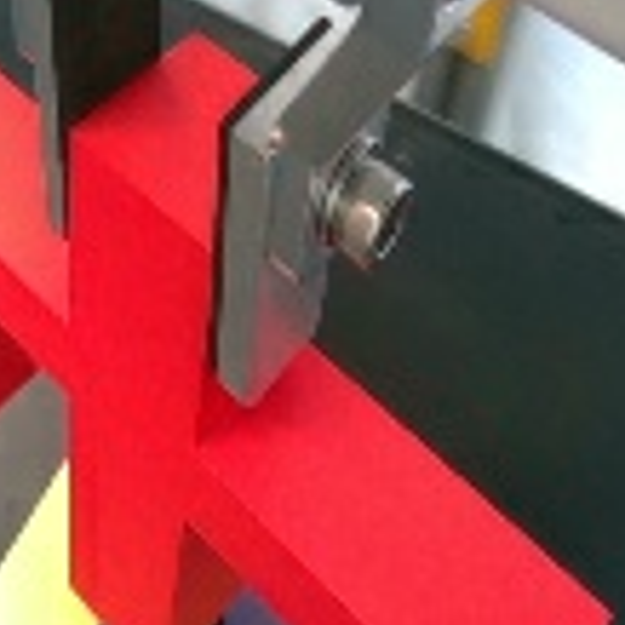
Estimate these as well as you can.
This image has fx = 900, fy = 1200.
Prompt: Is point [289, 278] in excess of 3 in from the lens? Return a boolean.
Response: true

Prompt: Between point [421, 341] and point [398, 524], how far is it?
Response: 12.2 in

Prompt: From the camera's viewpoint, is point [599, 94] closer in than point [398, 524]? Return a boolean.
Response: false

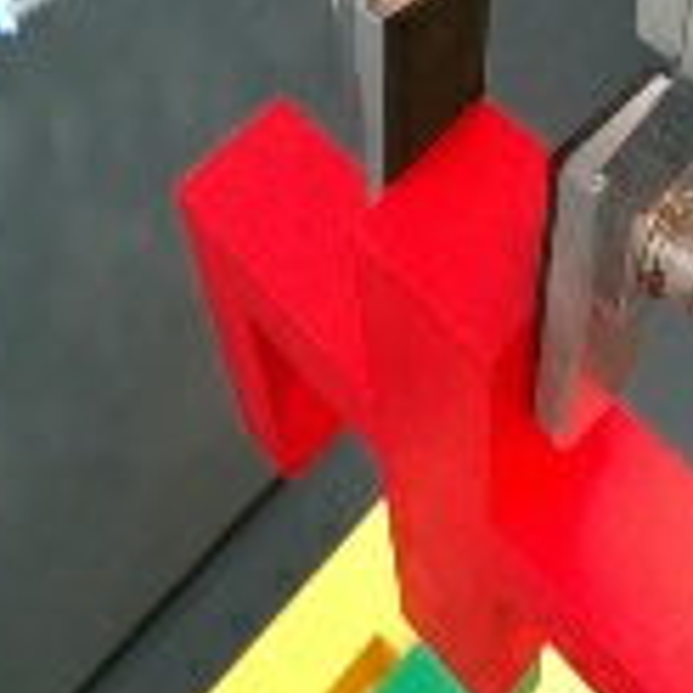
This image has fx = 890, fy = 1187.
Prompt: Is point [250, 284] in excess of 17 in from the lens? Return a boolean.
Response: false

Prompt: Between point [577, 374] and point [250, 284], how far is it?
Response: 3.5 in

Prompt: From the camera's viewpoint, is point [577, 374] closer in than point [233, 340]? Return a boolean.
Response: true

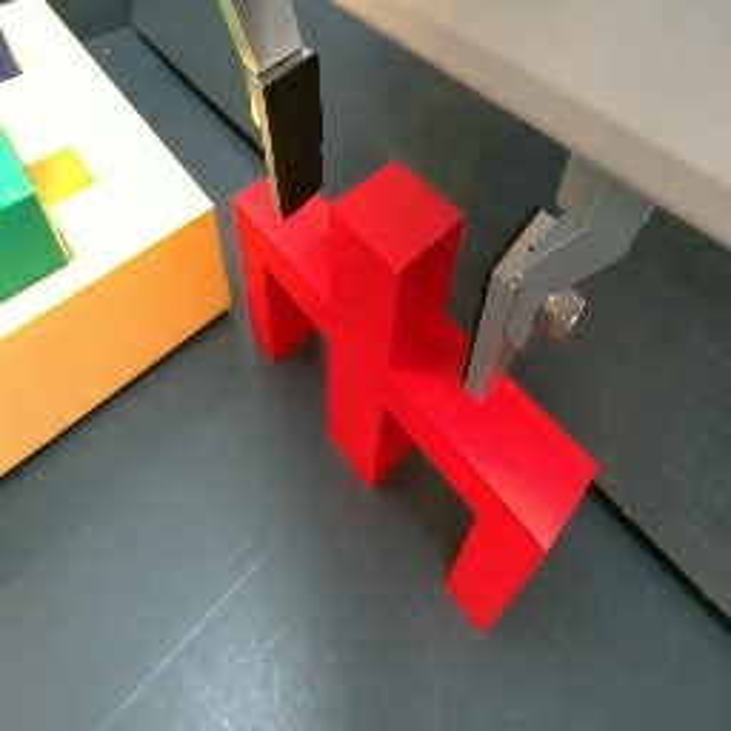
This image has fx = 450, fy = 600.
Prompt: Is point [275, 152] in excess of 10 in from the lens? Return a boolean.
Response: false

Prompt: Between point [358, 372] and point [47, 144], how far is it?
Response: 7.4 in

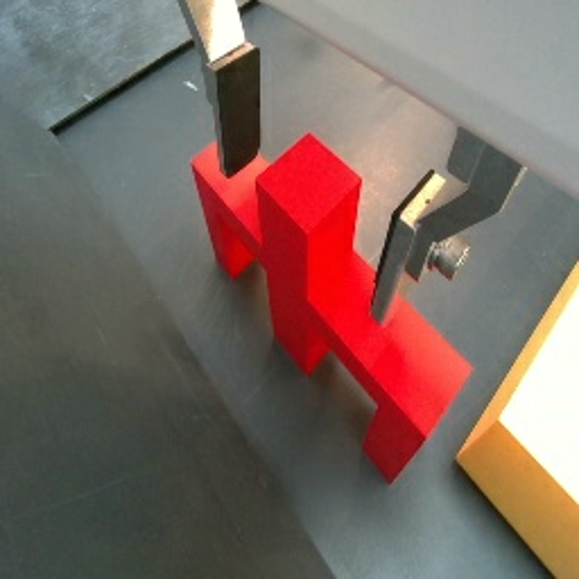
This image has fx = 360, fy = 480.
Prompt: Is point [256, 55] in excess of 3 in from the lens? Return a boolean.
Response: true

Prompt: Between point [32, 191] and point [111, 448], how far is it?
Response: 6.3 in

